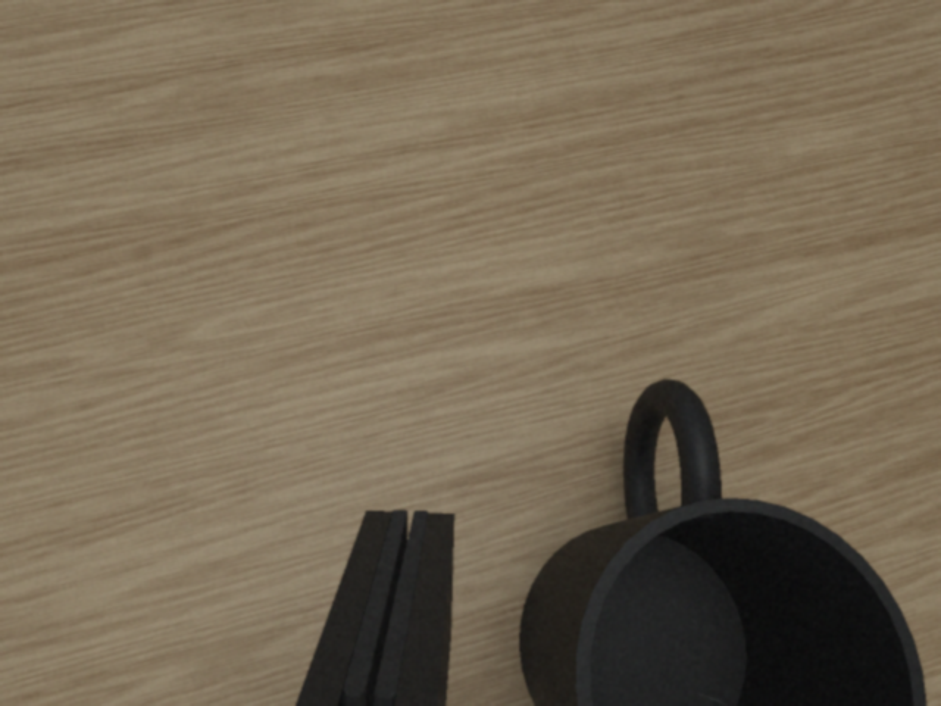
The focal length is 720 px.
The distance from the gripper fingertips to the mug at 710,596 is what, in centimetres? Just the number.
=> 15.5
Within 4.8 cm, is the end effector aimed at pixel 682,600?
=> No.
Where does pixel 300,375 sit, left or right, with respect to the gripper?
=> left
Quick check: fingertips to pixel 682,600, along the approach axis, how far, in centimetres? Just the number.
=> 10.6
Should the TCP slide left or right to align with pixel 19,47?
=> left
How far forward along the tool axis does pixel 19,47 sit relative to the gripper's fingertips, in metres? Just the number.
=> 0.192
